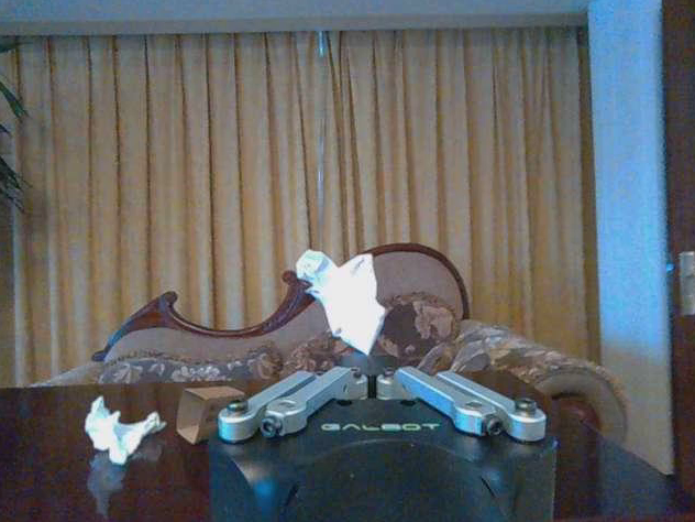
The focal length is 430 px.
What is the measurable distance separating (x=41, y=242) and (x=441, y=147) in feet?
7.78

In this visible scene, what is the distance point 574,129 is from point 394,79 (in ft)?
3.66

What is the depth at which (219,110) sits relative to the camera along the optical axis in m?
2.45

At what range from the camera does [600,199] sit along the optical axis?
2.12 m

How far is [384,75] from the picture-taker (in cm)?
252.4

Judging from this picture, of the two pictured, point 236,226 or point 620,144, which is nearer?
point 620,144

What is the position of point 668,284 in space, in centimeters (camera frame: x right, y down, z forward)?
(125.9, 9.3, 167.7)

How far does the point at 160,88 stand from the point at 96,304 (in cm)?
129.2

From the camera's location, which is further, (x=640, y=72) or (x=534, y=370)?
(x=640, y=72)

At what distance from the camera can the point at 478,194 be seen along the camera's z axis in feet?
8.34

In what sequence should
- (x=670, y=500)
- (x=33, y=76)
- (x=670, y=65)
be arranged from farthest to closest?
(x=33, y=76)
(x=670, y=65)
(x=670, y=500)

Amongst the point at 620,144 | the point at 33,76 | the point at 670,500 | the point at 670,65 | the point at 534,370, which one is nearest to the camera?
the point at 670,500

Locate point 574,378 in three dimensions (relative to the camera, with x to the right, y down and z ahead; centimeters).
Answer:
(58.9, 30.4, 110.7)

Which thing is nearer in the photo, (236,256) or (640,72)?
(640,72)

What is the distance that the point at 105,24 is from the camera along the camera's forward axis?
90.16 inches

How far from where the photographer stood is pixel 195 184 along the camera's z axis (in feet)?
8.01

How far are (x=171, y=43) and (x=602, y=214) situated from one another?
2.51 metres

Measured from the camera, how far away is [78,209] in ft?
7.97

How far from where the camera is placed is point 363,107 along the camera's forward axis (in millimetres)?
2510

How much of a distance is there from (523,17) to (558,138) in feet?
2.31

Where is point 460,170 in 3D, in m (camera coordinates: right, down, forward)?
(0.663, -0.534, 2.526)

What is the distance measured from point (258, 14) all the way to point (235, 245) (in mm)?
1212

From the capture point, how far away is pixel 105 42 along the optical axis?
95.57 inches
